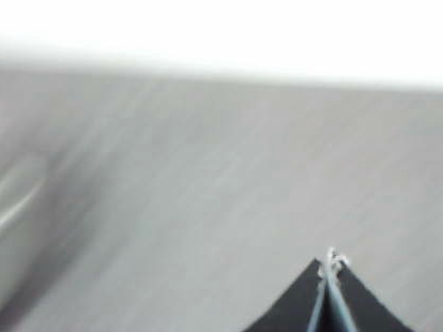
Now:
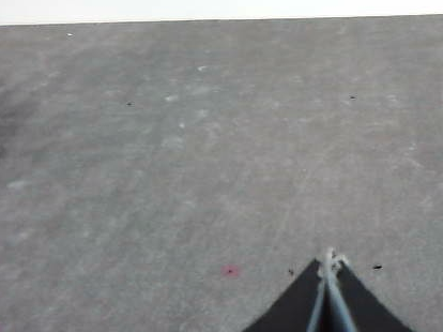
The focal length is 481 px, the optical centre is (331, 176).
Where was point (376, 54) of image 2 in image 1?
[400, 135]
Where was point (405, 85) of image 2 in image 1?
[421, 180]
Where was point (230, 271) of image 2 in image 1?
out of view
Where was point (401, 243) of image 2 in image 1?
out of view
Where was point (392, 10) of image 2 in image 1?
[418, 79]
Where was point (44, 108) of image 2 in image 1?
[121, 178]
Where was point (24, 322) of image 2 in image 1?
out of view
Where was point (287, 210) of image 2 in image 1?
hidden
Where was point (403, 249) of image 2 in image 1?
out of view
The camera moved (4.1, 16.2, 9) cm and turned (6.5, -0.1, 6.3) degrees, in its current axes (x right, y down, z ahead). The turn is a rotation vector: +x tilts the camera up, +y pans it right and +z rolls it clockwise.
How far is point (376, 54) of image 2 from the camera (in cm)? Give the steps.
Same point in image 1: (400, 135)
Lens distortion: small
Corrected for the turn = (400, 135) rotated by (-6.5, 0.1, -6.3) degrees = (399, 182)
Parallax in y = 182 - 54 = 128 px
Pixels from centre = 182 - 176 = 6 px
Depth = (focal length * move down - pixels from centre * move ahead) / parallax = (481 * 16.2 - 6 * 9) / 128 = (7792.2 - 54) / 128 = 7738.2 / 128 = 60.5 cm
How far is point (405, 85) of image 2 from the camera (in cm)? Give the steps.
Same point in image 1: (421, 180)
Lens distortion: small
Corrected for the turn = (421, 180) rotated by (-6.5, 0.1, -6.3) degrees = (425, 225)
Parallax in y = 225 - 85 = 140 px
Pixels from centre = 225 - 176 = 49 px
Depth = (focal length * move down - pixels from centre * move ahead) / parallax = (481 * 16.2 - 49 * 9) / 140 = (7792.2 - 441) / 140 = 7351.2 / 140 = 52.5 cm
